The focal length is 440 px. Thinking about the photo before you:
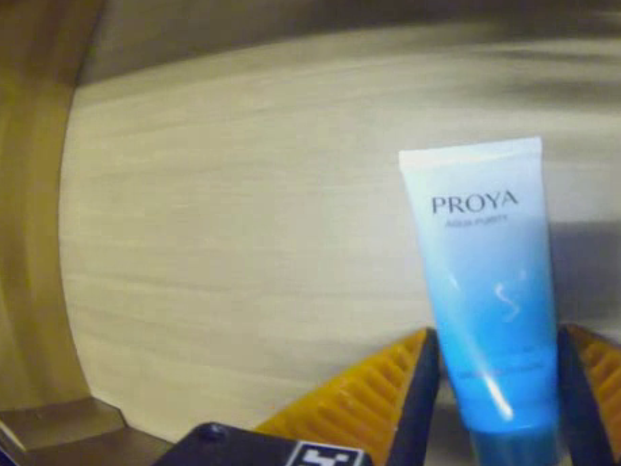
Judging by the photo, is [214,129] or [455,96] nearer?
[455,96]

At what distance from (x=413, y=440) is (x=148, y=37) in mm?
231

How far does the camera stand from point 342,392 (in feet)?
0.378

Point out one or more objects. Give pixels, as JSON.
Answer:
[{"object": "white-to-blue cosmetic tube", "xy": [479, 241]}]

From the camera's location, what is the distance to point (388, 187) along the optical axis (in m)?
0.145

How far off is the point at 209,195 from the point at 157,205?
0.031 metres

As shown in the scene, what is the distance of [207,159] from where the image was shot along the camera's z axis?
17.7cm

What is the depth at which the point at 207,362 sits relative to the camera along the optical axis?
178 mm

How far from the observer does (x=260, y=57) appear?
170 mm

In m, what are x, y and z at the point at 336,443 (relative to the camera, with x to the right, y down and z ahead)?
(0.000, 0.056, 0.091)

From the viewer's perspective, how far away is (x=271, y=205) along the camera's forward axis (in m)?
0.163

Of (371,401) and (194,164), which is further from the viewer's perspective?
(194,164)

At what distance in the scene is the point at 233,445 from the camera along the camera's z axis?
0.084 meters

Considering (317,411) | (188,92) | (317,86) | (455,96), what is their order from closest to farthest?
(317,411) < (455,96) < (317,86) < (188,92)

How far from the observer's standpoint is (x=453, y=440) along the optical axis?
0.453ft

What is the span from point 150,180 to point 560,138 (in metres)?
0.172

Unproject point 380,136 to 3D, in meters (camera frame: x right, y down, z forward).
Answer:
(0.024, -0.038, 0.146)

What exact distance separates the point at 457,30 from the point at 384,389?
0.457 ft
